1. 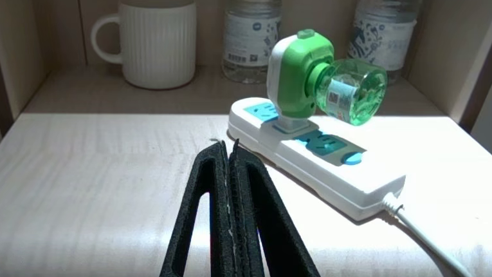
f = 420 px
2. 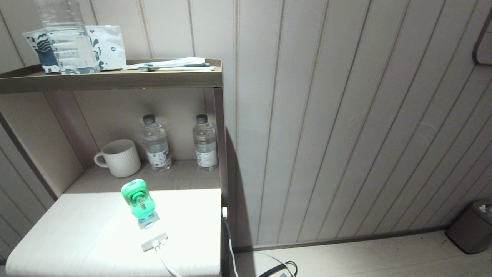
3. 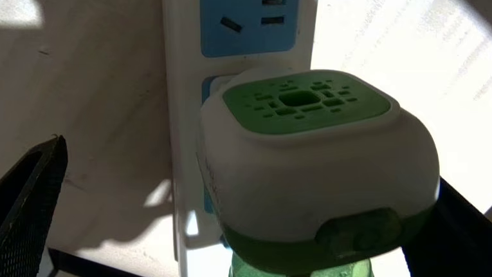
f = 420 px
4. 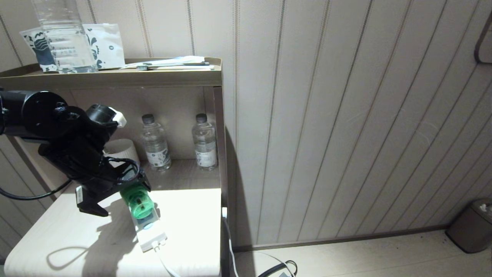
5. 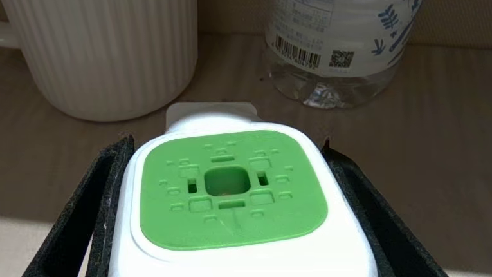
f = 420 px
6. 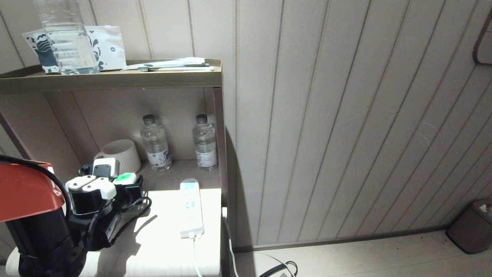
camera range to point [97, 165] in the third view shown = 180 millimeters
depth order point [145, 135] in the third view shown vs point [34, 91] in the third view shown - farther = point [145, 135] in the third view shown
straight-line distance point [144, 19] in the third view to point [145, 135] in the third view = 49 millimeters
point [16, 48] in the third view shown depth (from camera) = 148 millimeters
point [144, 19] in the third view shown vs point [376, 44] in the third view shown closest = point [144, 19] in the third view shown
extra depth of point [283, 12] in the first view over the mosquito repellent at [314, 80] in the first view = 235 millimeters
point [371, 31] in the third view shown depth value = 195 millimeters
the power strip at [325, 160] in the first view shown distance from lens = 336 millimeters
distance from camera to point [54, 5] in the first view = 517 millimeters
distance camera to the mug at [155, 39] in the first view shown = 472 millimeters
